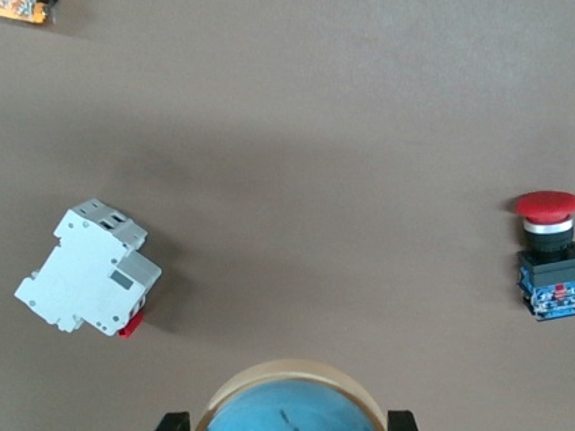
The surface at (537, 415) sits 37 cm from the camera.
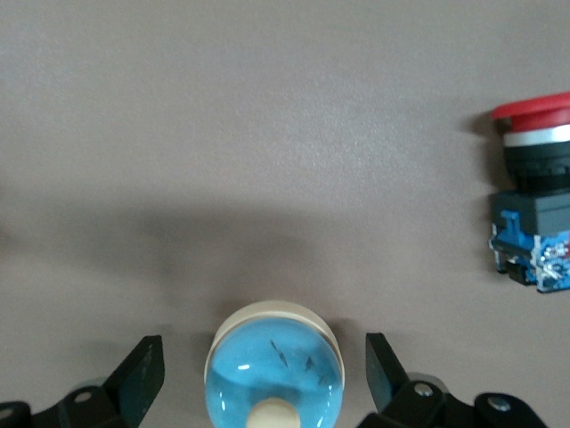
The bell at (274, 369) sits 13 cm from the camera.
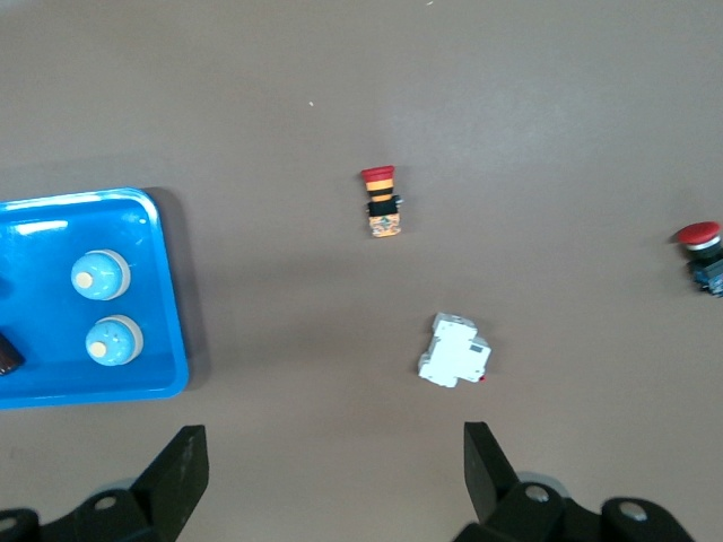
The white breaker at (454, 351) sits 50 cm from the camera.
